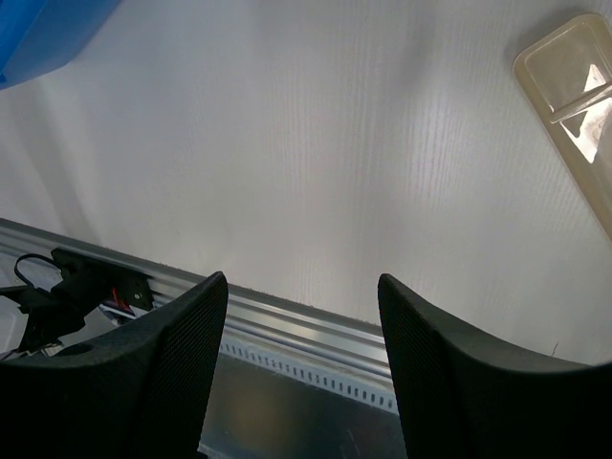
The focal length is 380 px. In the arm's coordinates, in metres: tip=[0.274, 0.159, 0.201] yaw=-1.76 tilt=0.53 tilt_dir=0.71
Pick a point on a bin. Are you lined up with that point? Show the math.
Bin: pixel (38, 29)
Where the gripper would land: (404, 136)
Error right in the image ≈ -0.253 m
Error up in the image ≈ 0.074 m
Image right, in the arm's axes = (cos(yaw), sin(yaw)) = (cos(-1.76), sin(-1.76)) = (-0.188, -0.982)
Image up, in the arm's axes = (-sin(yaw), cos(yaw)) = (0.982, -0.188)
Move = error right * image right + error up * image up = -0.253 * (-0.188, -0.982) + 0.074 * (0.982, -0.188) = (0.120, 0.235) m
New position = tip + move = (0.274, 0.159) + (0.120, 0.235) = (0.394, 0.394) m
Distance to move = sqrt(0.120^2 + 0.235^2) = 0.264 m
Lined up (within 0.02 m)? 0.264 >= 0.02, so no
